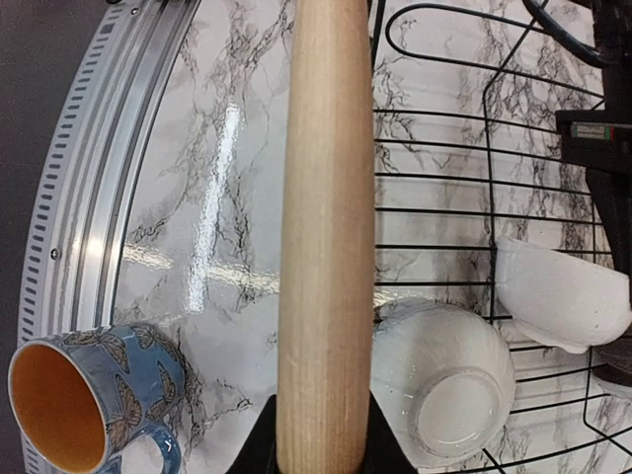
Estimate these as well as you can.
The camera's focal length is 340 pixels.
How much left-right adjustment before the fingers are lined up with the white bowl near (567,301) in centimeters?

right: 13.2 cm

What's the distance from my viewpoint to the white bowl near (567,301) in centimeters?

13.9 cm

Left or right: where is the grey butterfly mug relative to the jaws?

left

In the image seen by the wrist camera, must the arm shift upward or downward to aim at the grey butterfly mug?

down

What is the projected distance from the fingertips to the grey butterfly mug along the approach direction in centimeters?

2.7 cm

